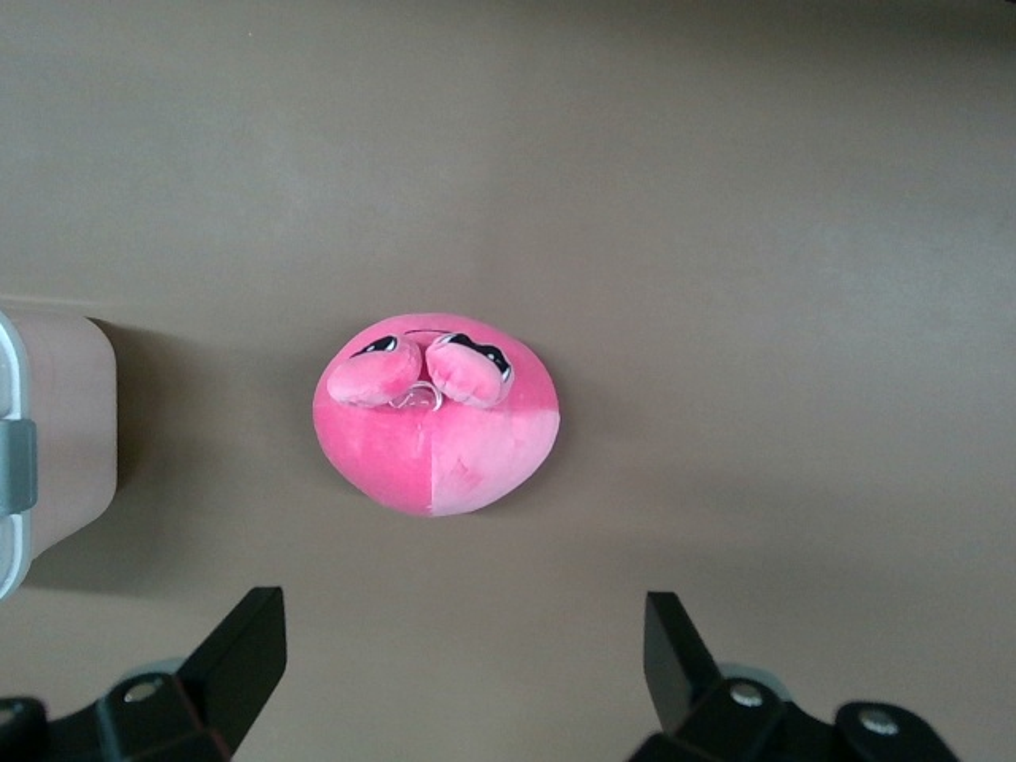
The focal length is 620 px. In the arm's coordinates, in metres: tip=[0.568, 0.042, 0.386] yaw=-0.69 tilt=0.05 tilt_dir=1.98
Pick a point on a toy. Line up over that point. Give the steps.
Toy: at (435, 405)
Where the gripper would land: (510, 430)
Gap right in the image: about -0.049 m
Gap up in the image: about 0.022 m
Image right, in the arm's axes = (cos(yaw), sin(yaw)) = (cos(-0.69), sin(-0.69)) = (0.771, -0.637)
Image up, in the arm's axes = (-sin(yaw), cos(yaw)) = (0.637, 0.771)
Move = gap right * image right + gap up * image up = -0.049 * (0.771, -0.637) + 0.022 * (0.637, 0.771) = (-0.024, 0.048) m
Target = tip + move = (0.568, 0.042) + (-0.024, 0.048) = (0.544, 0.090) m
Distance to move = sqrt((-0.024)^2 + 0.048^2) = 0.054 m
Lined up before moving (within 0.02 m)? 0.054 >= 0.02, so no
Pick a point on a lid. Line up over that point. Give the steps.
Lid: at (19, 467)
Where the gripper would land: (510, 430)
Gap right in the image: about -0.331 m
Gap up in the image: about -0.017 m
Image right, in the arm's axes = (cos(yaw), sin(yaw)) = (cos(-0.69), sin(-0.69)) = (0.771, -0.637)
Image up, in the arm's axes = (-sin(yaw), cos(yaw)) = (0.637, 0.771)
Move = gap right * image right + gap up * image up = -0.331 * (0.771, -0.637) + (-0.017) * (0.637, 0.771) = (-0.266, 0.198) m
Target = tip + move = (0.568, 0.042) + (-0.266, 0.198) = (0.302, 0.240) m
Distance to move = sqrt((-0.266)^2 + 0.198^2) = 0.332 m
Lined up before moving (within 0.02 m)? 0.332 >= 0.02, so no
